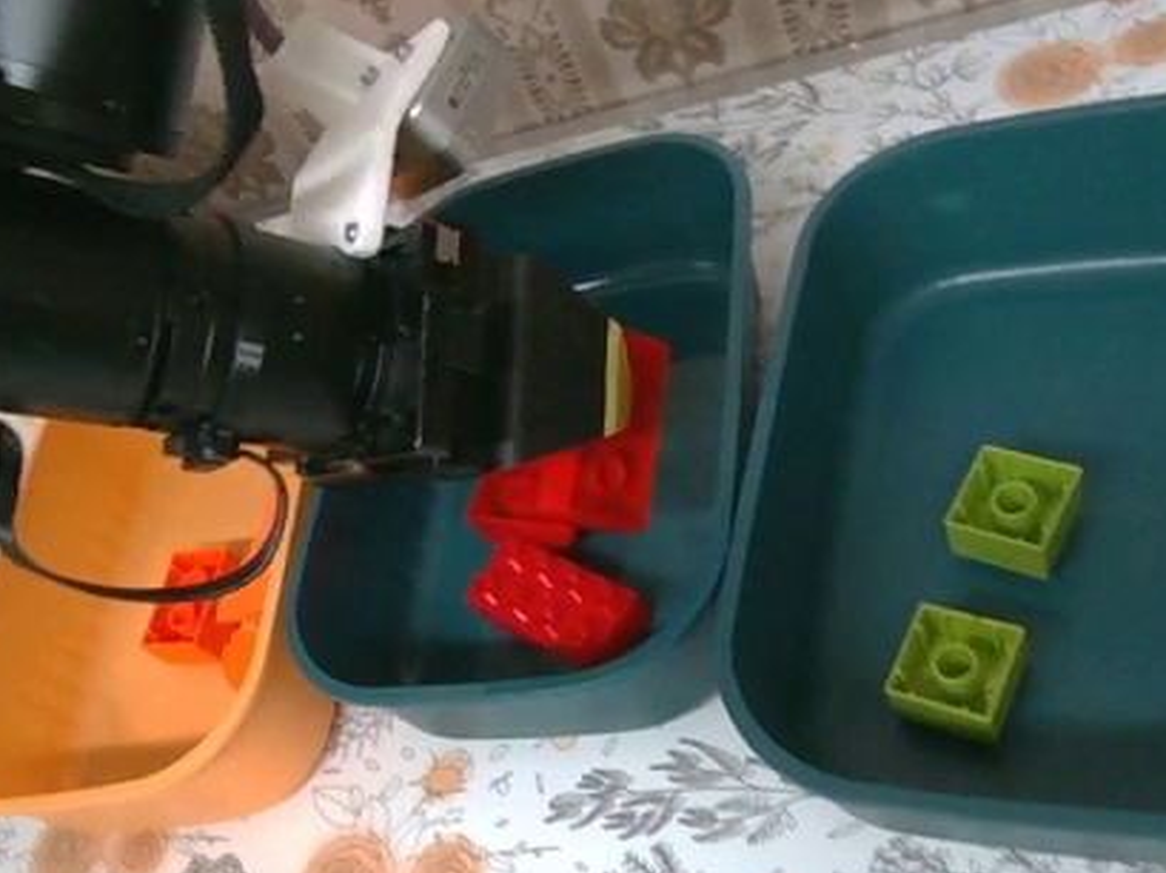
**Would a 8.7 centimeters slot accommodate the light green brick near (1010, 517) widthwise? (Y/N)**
Y.

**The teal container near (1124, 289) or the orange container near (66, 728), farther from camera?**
The orange container.

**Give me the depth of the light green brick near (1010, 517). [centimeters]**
34.6 centimeters.

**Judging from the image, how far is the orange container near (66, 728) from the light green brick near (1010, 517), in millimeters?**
400 millimeters.

